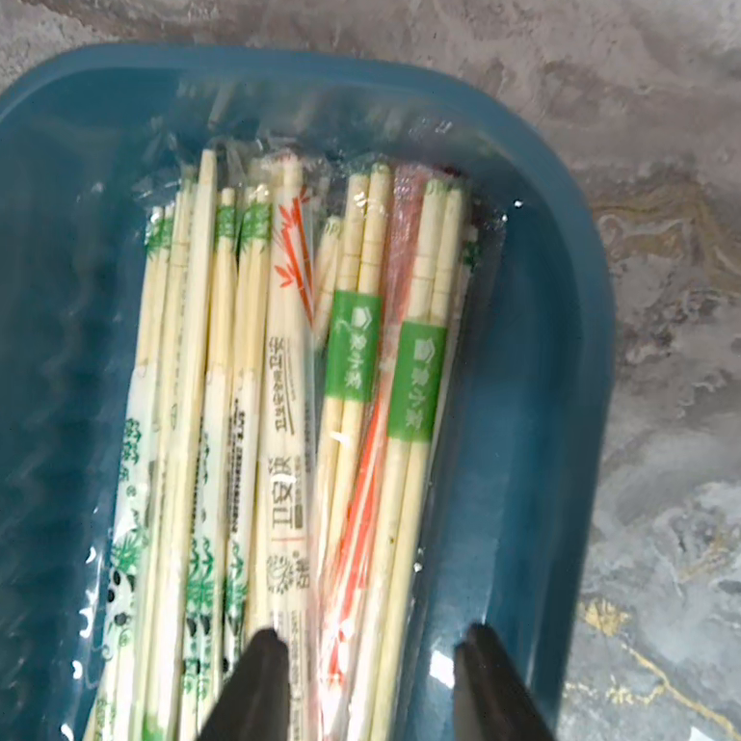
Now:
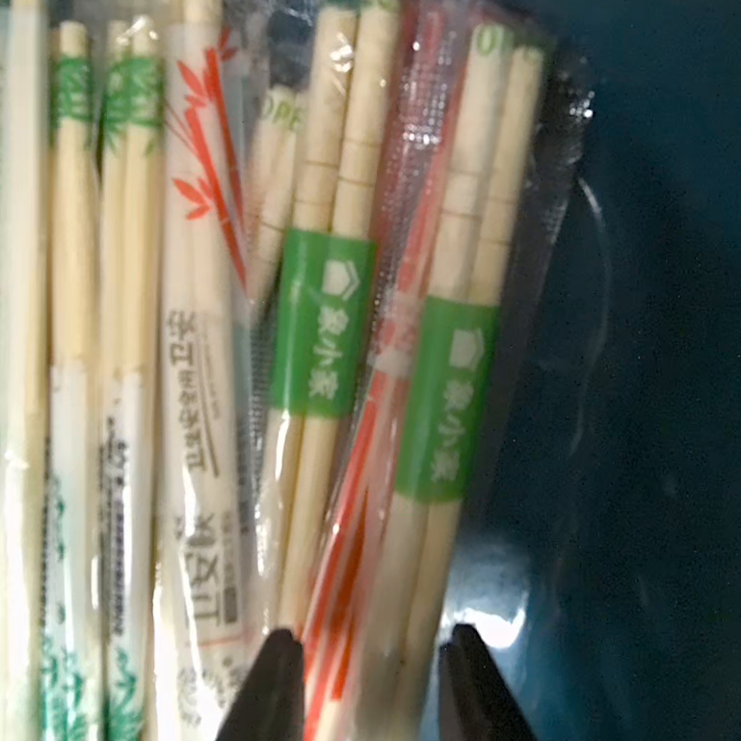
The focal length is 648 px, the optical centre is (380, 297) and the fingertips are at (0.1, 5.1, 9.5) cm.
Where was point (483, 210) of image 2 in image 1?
[433, 275]
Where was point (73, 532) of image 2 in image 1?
[213, 466]
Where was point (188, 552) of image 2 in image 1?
[275, 481]
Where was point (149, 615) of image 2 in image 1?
[253, 520]
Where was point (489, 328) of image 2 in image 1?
[437, 337]
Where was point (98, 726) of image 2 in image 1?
[220, 595]
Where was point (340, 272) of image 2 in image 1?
[361, 313]
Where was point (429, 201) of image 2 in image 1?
[406, 272]
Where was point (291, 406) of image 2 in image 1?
[335, 393]
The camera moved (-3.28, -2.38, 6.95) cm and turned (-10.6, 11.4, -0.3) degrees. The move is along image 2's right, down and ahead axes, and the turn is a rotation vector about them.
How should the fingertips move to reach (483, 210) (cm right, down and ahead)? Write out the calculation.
Match in image 1: (433, 275)
Lens distortion: small
With the camera's turn undone = (433, 275) rotated by (10.6, -11.4, 0.3) degrees = (303, 152)
Parallax in x = 303 - 483 = -180 px
Pixels from centre = 303 - 380 = -77 px
Depth = (focal length · move right - pixels from centre · move ahead) / parallax = (648 · (-3.28) - (-77) · 6.95) / (-180) = (-2125.44 - (-535.15)) / (-180) = -1590.29 / (-180) = 8.8 cm
Right of the camera = (x - centre x) · depth / focal length = (483 - 380) · 8.8 / 648 = 1.4 cm
Down from the camera = (y - centre y) · depth / focal length = (210 - 297) · 8.8 / 648 = -1.2 cm
Offset = (right, down, depth) - fingertips = (1.4, -1.2, 8.8) - (0.1, 5.1, 9.5) = (1.3, -6.3, -0.7) cm
Between the fingers? no
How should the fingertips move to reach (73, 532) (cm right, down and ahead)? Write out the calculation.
Match in image 1: (213, 466)
Lens distortion: small
With the camera's turn undone = (213, 466) rotated by (10.6, -11.4, 0.3) degrees = (73, 349)
Parallax in y = 349 - 532 = -183 px
Pixels from centre = 349 - 297 = 52 px
Depth = (focal length · move down - pixels from centre · move ahead) / parallax = (648 · (-2.38) - 52 · 6.95) / (-183) = (-1542.24 - 361.4) / (-183) = -1903.64 / (-183) = 10.4 cm
Right of the camera ≈ -4.9 cm
Down from the camera ≈ 3.5 cm
Offset = (right, down, depth) - fingertips = (-4.9, 3.5, 10.4) - (0.1, 5.1, 9.5) = (-5.0, -1.6, 0.9) cm
Between the fingers? maybe
